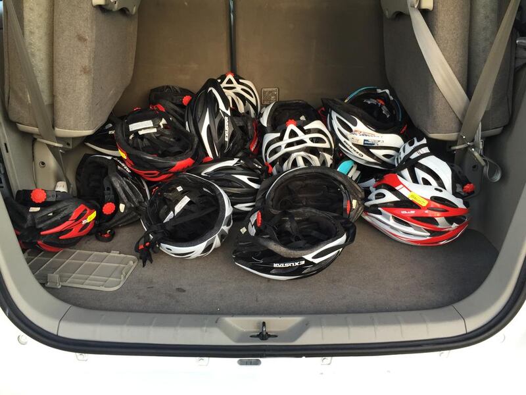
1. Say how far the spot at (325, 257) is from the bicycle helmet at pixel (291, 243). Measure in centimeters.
13.8 cm
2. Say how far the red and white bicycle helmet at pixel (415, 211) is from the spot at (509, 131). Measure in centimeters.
28.6 cm
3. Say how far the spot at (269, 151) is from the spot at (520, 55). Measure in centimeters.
68.5 cm
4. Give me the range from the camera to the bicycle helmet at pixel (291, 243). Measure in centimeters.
131.0 cm
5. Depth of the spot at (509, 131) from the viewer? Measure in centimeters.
127.1 cm
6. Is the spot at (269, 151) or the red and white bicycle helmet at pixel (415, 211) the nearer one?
the red and white bicycle helmet at pixel (415, 211)
